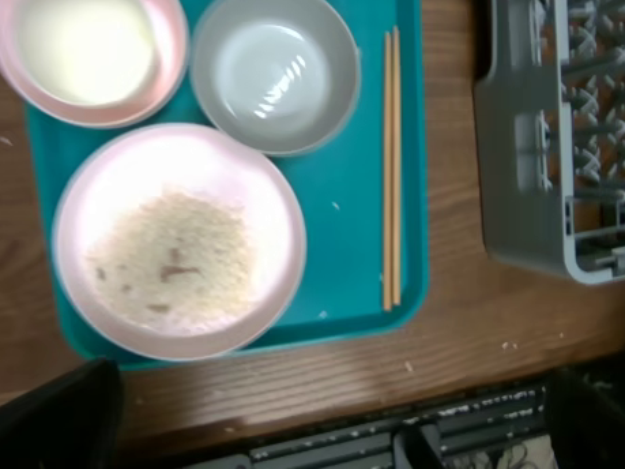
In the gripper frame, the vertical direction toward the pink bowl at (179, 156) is down.
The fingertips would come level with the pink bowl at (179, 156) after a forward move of 0.257 m.
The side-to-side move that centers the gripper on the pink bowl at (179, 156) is 0.121 m to the left.
